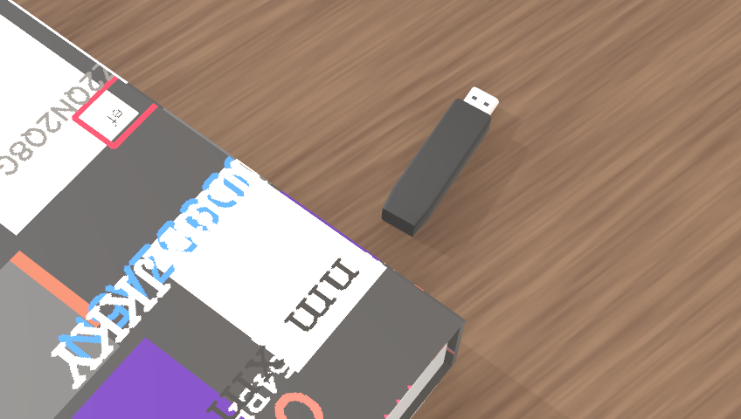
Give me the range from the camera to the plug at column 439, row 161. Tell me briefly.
It's 35.3 cm away.
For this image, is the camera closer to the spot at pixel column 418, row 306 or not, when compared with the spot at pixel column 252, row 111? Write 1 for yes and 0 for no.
1
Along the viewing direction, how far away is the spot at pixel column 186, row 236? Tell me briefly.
Depth: 31.9 cm.
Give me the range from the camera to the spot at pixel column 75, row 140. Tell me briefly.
33.0 cm.
